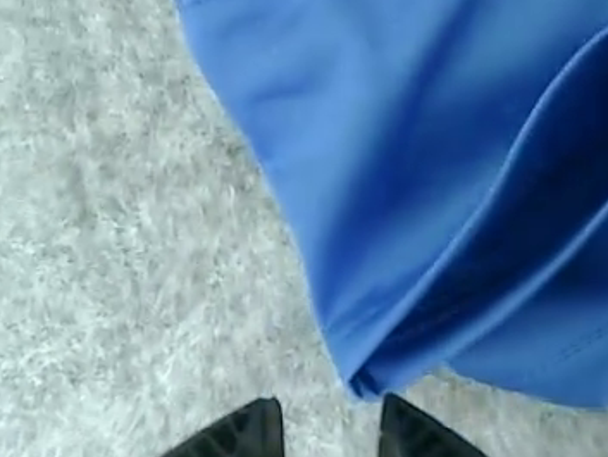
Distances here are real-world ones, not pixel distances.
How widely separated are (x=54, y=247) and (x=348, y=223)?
0.272ft

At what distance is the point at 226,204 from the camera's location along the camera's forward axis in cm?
19.4

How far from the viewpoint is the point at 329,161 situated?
16.6cm

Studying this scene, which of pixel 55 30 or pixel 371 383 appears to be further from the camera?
pixel 55 30

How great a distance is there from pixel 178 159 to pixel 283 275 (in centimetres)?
3.8

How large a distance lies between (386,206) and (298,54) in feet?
0.123

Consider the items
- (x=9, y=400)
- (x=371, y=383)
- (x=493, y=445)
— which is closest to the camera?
(x=371, y=383)

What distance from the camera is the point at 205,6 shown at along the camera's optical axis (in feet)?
0.571

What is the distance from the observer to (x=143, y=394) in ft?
0.652

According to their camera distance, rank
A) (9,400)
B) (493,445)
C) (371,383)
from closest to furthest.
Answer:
1. (371,383)
2. (493,445)
3. (9,400)

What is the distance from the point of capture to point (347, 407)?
0.190 meters

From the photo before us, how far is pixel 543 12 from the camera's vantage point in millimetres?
163

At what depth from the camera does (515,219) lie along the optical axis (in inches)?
5.66

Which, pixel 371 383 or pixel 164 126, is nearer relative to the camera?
pixel 371 383

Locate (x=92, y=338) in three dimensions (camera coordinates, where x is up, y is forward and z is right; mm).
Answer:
(-28, 201, -54)

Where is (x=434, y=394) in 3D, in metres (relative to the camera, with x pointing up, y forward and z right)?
(-0.040, 0.186, 0.032)

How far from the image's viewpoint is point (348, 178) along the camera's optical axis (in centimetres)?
16.4

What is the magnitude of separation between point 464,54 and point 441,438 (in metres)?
0.083

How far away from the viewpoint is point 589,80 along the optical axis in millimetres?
135

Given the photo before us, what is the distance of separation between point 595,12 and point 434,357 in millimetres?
78

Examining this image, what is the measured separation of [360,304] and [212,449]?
49 millimetres

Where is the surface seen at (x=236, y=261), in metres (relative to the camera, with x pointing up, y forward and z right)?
(-0.008, 0.194, -0.017)
